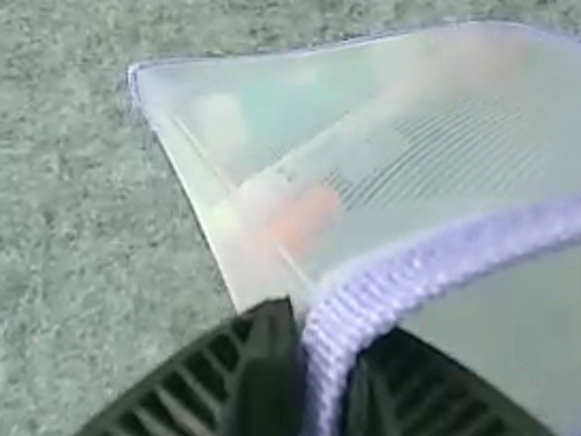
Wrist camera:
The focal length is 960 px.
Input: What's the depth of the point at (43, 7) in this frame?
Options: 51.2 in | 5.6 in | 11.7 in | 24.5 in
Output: 11.7 in
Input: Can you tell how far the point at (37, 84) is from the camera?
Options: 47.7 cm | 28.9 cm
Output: 28.9 cm
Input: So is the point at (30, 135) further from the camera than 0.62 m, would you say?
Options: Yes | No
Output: No
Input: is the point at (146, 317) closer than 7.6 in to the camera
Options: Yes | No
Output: No
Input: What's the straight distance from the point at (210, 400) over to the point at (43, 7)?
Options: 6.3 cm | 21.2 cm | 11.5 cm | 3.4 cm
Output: 21.2 cm
